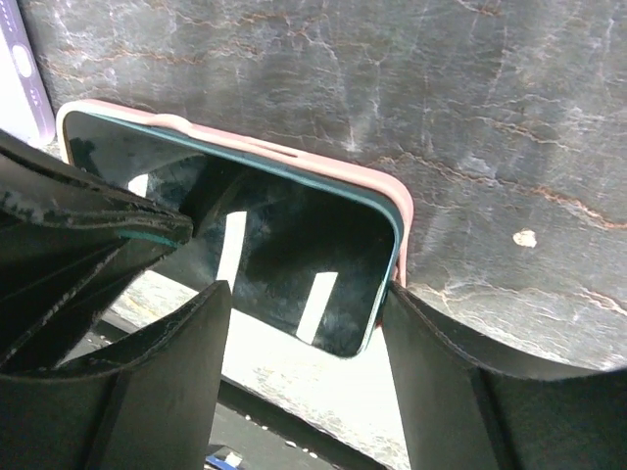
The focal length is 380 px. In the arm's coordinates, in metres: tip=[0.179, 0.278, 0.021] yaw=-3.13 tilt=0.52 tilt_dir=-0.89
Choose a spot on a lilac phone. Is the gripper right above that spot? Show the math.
Lilac phone: pixel (26, 117)
Spot straight below the gripper: (306, 289)
Gap right in the image ≈ -0.130 m
Gap up in the image ≈ 0.058 m
Image right, in the arm's axes = (cos(yaw), sin(yaw)) = (cos(-3.13), sin(-3.13)) = (-1.000, -0.012)
Image up, in the arm's axes = (-sin(yaw), cos(yaw)) = (0.012, -1.000)
Move = gap right × image right + gap up × image up = -0.130 × (-1.000, -0.012) + 0.058 × (0.012, -1.000) = (0.131, -0.056) m
Target = tip + move = (0.179, 0.278) + (0.131, -0.056) = (0.310, 0.222) m
Length of the move = √(0.131² + (-0.056)²) = 0.142 m
Lined up (within 0.02 m)? 0.142 ≥ 0.02, so no
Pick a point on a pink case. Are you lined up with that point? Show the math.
Pink case: pixel (334, 168)
Spot straight below the gripper: (306, 289)
Gap right in the image ≈ 0.009 m
Gap up in the image ≈ 0.047 m
Image right, in the arm's axes = (cos(yaw), sin(yaw)) = (cos(-3.13), sin(-3.13)) = (-1.000, -0.012)
Image up, in the arm's axes = (-sin(yaw), cos(yaw)) = (0.012, -1.000)
Move = gap right × image right + gap up × image up = 0.009 × (-1.000, -0.012) + 0.047 × (0.012, -1.000) = (-0.008, -0.047) m
Target = tip + move = (0.179, 0.278) + (-0.008, -0.047) = (0.171, 0.231) m
Length of the move = √((-0.008)² + (-0.047)²) = 0.048 m
Lined up (within 0.02 m)? 0.048 ≥ 0.02, so no
